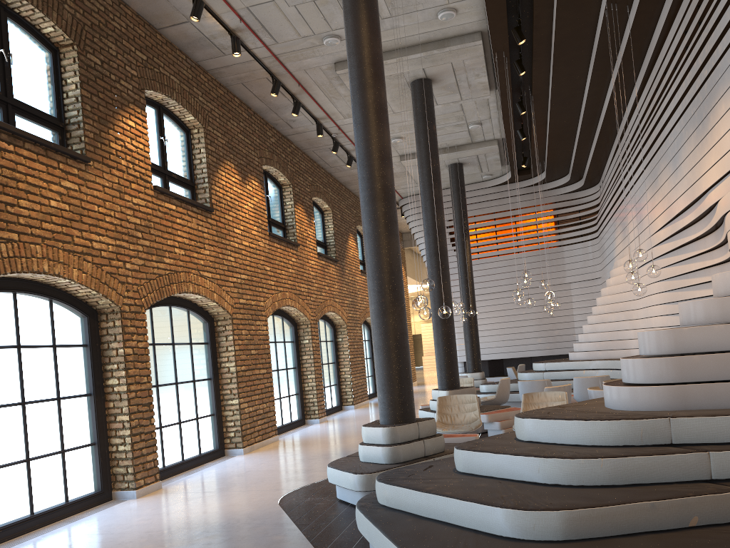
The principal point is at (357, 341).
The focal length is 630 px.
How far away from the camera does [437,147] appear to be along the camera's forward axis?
10.8 metres

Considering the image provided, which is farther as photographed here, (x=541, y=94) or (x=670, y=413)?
(x=541, y=94)

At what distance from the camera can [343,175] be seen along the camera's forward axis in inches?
653

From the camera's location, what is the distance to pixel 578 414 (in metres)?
4.26

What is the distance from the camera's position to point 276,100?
11408 millimetres

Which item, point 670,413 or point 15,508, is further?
point 15,508

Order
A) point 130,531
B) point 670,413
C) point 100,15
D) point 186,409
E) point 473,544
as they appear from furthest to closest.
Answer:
1. point 186,409
2. point 100,15
3. point 130,531
4. point 670,413
5. point 473,544

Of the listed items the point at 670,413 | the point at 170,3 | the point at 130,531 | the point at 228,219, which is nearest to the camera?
the point at 670,413

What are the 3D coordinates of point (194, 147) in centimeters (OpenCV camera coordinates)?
(-254, -303, 980)

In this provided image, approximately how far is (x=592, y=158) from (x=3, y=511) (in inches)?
528

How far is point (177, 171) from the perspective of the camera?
942 centimetres

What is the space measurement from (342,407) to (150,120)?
9.44m

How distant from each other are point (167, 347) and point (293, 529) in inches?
173

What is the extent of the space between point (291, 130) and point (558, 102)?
17.2 feet

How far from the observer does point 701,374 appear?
13.1 feet

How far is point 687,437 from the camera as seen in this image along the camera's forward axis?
12.3 feet

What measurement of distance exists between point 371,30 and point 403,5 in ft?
8.74

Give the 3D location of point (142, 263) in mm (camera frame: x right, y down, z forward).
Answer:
(-2687, -977, 7839)

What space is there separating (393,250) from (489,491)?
10.5 ft

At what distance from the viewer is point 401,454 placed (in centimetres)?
612

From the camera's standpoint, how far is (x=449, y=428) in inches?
328

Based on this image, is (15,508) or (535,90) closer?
(15,508)

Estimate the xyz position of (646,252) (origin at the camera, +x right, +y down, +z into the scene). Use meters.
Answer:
(3.61, -1.12, 7.87)
